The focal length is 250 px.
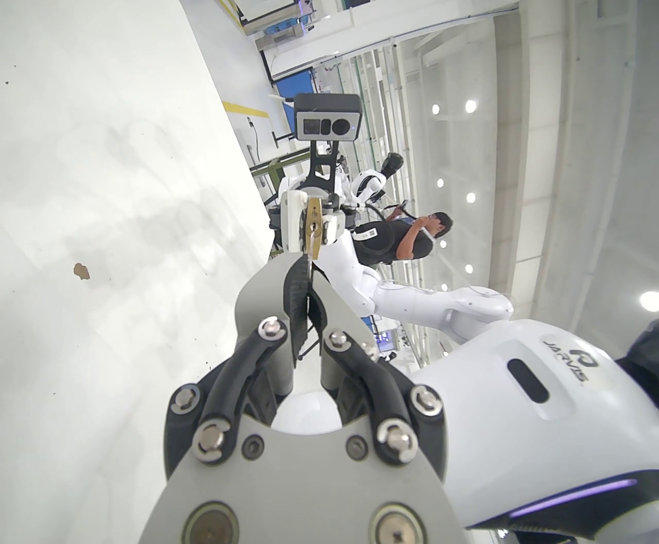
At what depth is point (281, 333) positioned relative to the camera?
0.087m

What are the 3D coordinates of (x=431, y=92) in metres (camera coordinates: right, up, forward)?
(2.128, 3.214, 4.178)

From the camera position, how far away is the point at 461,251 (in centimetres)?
480.1

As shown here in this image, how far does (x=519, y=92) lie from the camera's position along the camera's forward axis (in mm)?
2688

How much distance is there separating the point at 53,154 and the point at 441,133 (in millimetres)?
5401

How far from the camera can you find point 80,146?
207mm

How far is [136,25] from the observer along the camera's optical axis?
312mm

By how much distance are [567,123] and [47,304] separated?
4.041m

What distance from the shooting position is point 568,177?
257.7 centimetres

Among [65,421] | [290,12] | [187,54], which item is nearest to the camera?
[65,421]

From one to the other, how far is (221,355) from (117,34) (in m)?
0.439

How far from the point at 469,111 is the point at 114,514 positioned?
4971 millimetres

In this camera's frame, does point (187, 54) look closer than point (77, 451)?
No

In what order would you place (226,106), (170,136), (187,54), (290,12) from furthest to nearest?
(290,12), (226,106), (187,54), (170,136)

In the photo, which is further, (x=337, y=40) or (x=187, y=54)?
(x=337, y=40)

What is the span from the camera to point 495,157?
3.388m

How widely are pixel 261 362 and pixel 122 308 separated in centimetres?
20.8

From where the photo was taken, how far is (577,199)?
2.545 metres

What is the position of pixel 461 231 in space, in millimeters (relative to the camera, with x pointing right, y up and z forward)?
(2868, 839, 4640)

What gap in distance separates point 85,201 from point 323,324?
0.796ft

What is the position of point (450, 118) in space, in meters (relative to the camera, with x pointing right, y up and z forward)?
(2.327, 2.623, 3.977)

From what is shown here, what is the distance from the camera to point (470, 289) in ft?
1.864

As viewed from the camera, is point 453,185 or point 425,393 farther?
point 453,185
